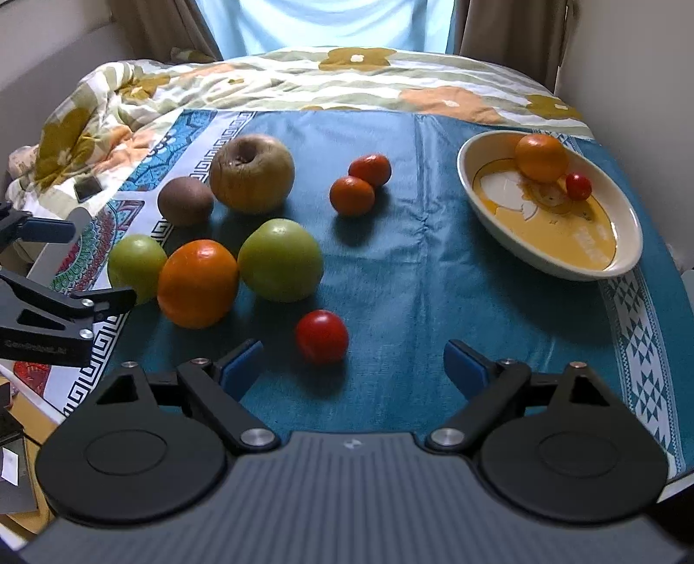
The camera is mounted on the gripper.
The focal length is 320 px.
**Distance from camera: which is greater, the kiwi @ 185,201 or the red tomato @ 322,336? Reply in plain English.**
Looking at the kiwi @ 185,201 and the red tomato @ 322,336, the one further back is the kiwi.

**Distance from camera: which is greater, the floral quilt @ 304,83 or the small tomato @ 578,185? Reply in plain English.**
Looking at the floral quilt @ 304,83 and the small tomato @ 578,185, the one further back is the floral quilt.

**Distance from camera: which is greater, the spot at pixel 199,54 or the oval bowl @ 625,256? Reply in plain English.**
Looking at the spot at pixel 199,54 and the oval bowl @ 625,256, the one further back is the spot at pixel 199,54.

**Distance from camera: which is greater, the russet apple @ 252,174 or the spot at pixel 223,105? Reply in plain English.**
Looking at the russet apple @ 252,174 and the spot at pixel 223,105, the one further back is the spot at pixel 223,105.

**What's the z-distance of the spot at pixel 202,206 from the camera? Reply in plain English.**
The spot at pixel 202,206 appears at a camera distance of 258 mm.

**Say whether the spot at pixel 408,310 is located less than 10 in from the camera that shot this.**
yes

